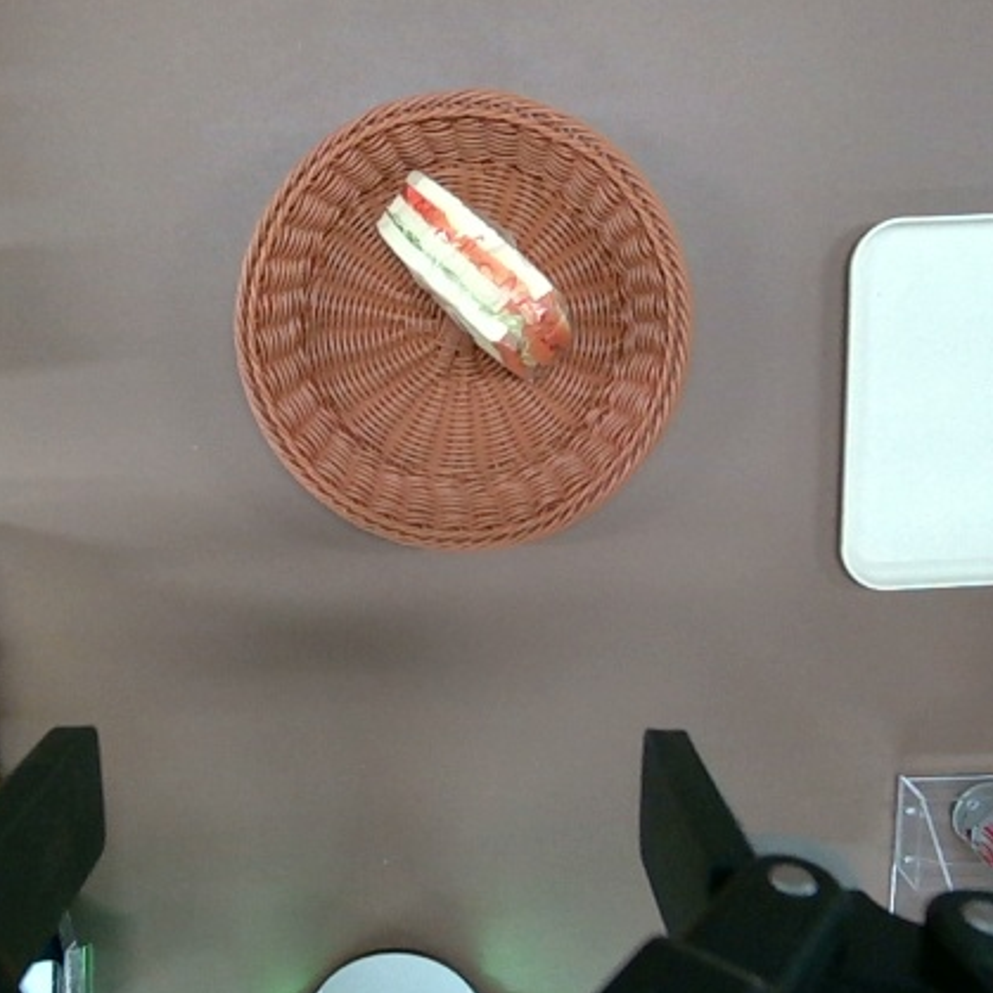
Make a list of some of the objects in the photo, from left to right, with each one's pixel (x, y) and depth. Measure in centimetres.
brown wicker basket: [363, 389]; 64.3 cm
plastic-wrapped bread: [510, 309]; 51.1 cm

